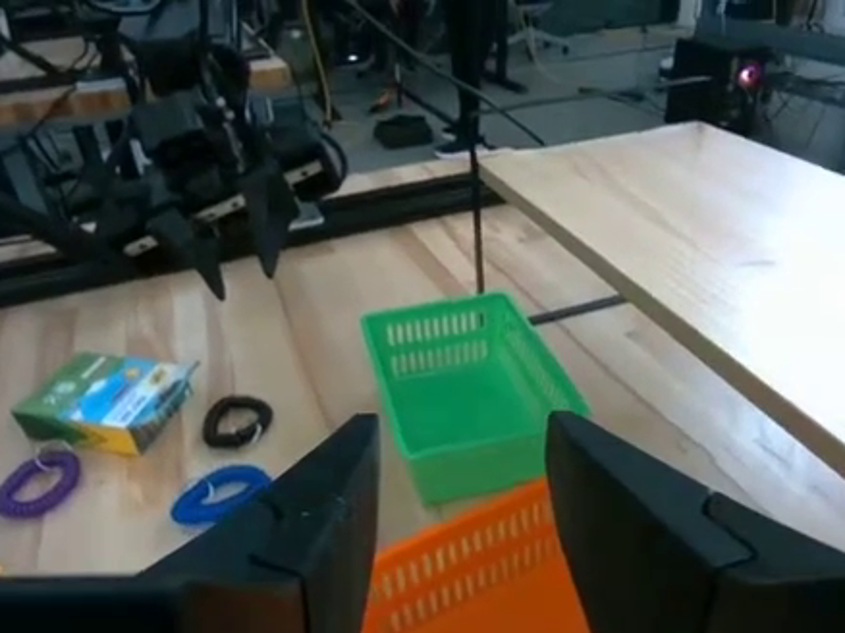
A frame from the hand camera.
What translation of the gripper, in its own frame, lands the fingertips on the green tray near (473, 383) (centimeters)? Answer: 3.1 centimeters right; 13.8 centimeters down; 33.6 centimeters forward.
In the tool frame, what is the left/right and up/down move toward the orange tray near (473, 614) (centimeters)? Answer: 1.8 centimeters right; 18.3 centimeters down.
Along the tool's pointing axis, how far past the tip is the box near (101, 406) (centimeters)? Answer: 29.7 centimeters.
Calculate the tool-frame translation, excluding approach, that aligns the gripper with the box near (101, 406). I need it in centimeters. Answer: 23.1 centimeters left; 13.8 centimeters down.
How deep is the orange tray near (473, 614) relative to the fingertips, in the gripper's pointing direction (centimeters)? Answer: 15.2 centimeters.
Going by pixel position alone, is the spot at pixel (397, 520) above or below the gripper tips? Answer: Below.
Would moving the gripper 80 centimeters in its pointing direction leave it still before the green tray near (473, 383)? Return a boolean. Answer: False
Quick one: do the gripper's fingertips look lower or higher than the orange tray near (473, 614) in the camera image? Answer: Higher.
